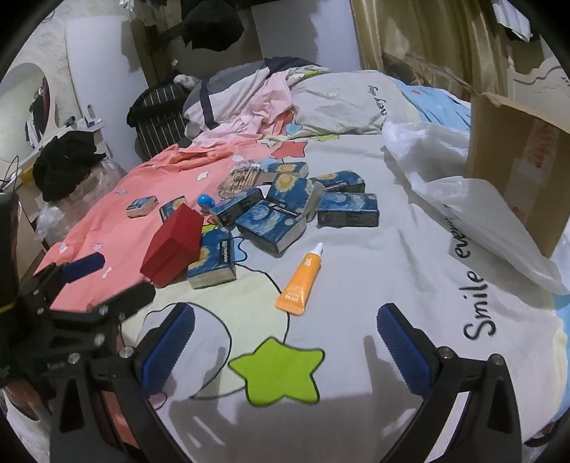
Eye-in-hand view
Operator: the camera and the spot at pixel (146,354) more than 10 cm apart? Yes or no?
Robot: no
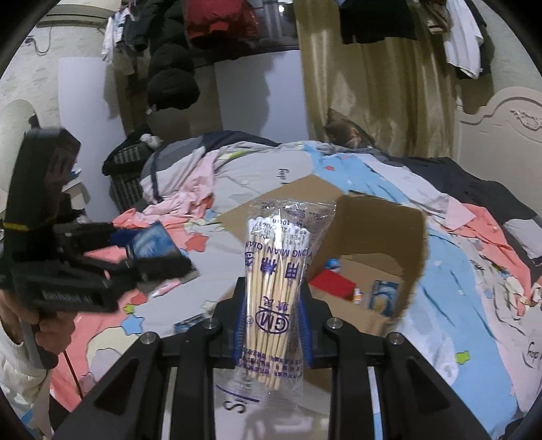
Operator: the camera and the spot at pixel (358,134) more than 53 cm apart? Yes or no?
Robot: yes
